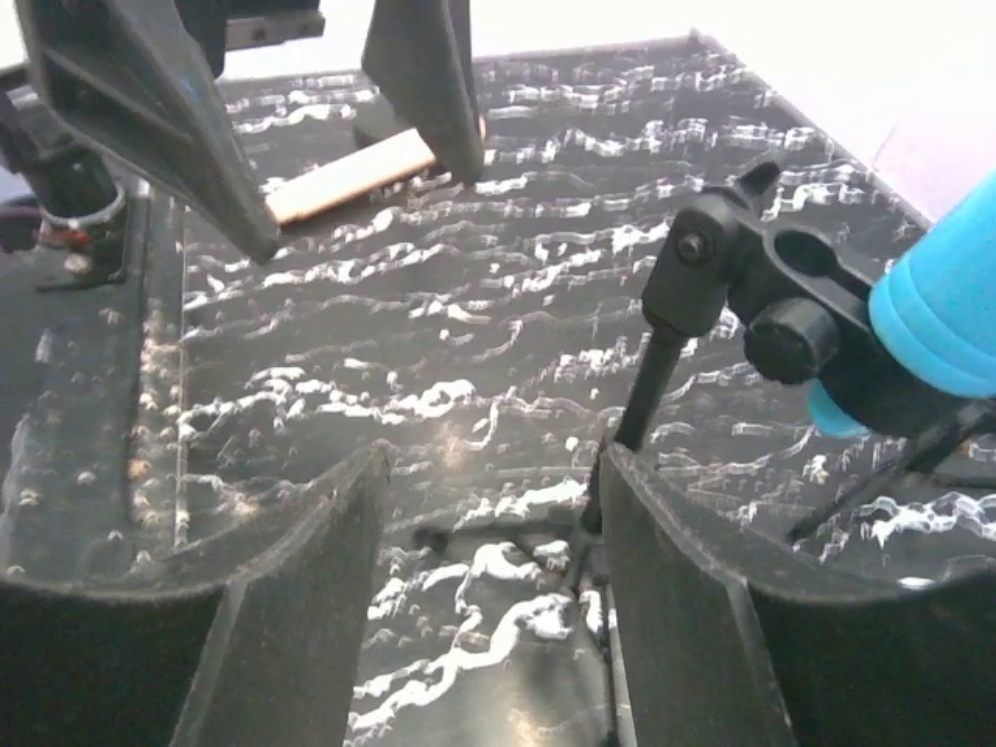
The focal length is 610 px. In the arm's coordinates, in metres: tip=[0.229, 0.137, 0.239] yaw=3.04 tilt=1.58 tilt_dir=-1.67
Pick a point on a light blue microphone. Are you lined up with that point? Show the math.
Light blue microphone: pixel (931, 310)
Going straight down, the gripper lands at: (470, 698)
Offset right in the image ≈ 0.078 m
Offset up in the image ≈ 0.000 m
Image right, in the arm's axes = (cos(yaw), sin(yaw)) = (cos(3.04), sin(3.04)) = (-0.995, 0.101)
Image up, in the arm's axes = (-sin(yaw), cos(yaw)) = (-0.101, -0.995)
Move = offset right * image right + offset up * image up = 0.078 * (-0.995, 0.101) + 0.000 * (-0.101, -0.995) = (-0.078, 0.008) m
New position = tip + move = (0.229, 0.137) + (-0.078, 0.008) = (0.151, 0.145) m
Length of the move = sqrt((-0.078)^2 + 0.008^2) = 0.078 m
Lined up (within 0.02 m)? 0.078 >= 0.02, so no
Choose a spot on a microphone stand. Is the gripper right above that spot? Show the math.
Microphone stand: pixel (797, 288)
Going straight down, the gripper lands at: (470, 698)
Offset right in the image ≈ 0.063 m
Offset up in the image ≈ 0.019 m
Image right, in the arm's axes = (cos(yaw), sin(yaw)) = (cos(3.04), sin(3.04)) = (-0.995, 0.101)
Image up, in the arm's axes = (-sin(yaw), cos(yaw)) = (-0.101, -0.995)
Move = offset right * image right + offset up * image up = 0.063 * (-0.995, 0.101) + 0.019 * (-0.101, -0.995) = (-0.065, -0.013) m
New position = tip + move = (0.229, 0.137) + (-0.065, -0.013) = (0.164, 0.124) m
Length of the move = sqrt((-0.065)^2 + (-0.013)^2) = 0.066 m
Lined up (within 0.02 m)? 0.066 >= 0.02, so no
